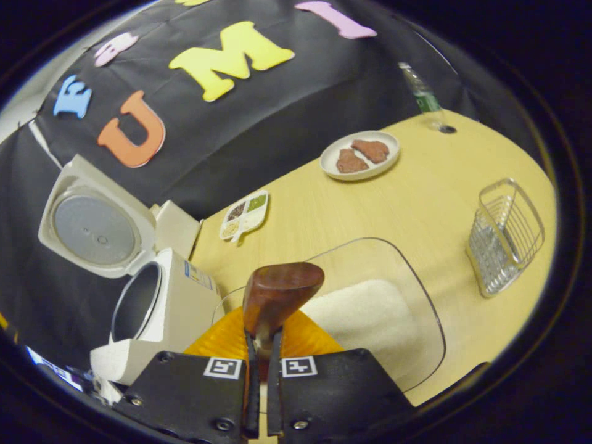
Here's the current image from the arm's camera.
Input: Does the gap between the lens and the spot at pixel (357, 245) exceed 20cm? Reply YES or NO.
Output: YES
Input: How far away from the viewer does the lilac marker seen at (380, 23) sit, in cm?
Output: Not in this picture
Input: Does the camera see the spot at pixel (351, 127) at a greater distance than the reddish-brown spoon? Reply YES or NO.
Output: YES
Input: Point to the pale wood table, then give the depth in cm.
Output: (419, 203), 28.5cm
